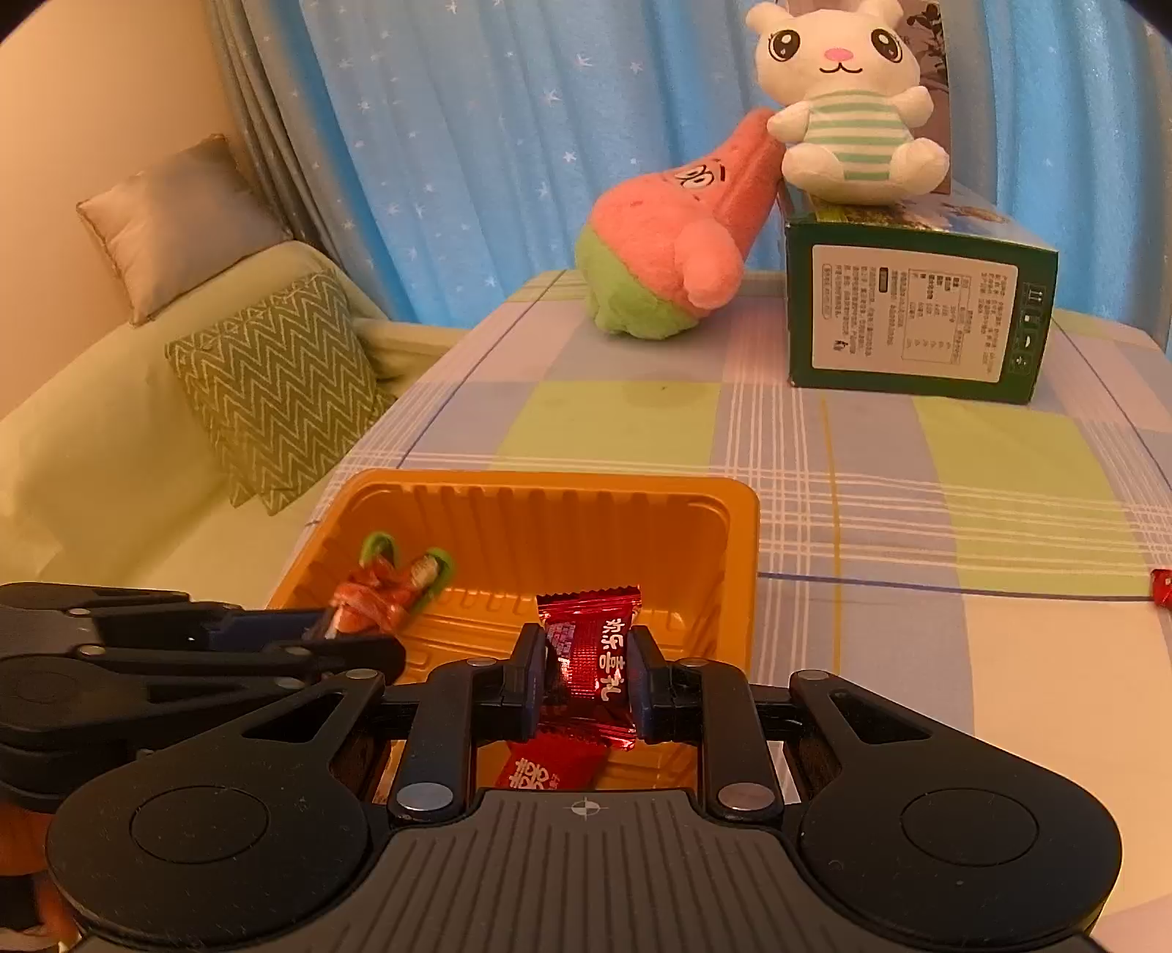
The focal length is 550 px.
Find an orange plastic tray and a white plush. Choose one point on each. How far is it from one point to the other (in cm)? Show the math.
Orange plastic tray: pixel (522, 537), depth ~ 27.2 cm
White plush: pixel (844, 74), depth ~ 24.7 cm
Gap in the image plane ~ 36.4 cm
Depth gap = 27.2 - 24.7 = 2.5 cm
Distance = sqrt(gap in the image plane**2 + depth gap**2) = sqrt(36.4**2 + 2.5**2) = 36.5 cm
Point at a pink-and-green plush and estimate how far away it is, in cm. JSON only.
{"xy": [665, 243], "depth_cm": 39.5}
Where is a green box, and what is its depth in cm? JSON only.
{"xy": [929, 292], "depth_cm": 29.6}
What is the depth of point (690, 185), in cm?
41.5
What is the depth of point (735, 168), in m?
0.396
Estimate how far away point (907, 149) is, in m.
0.253
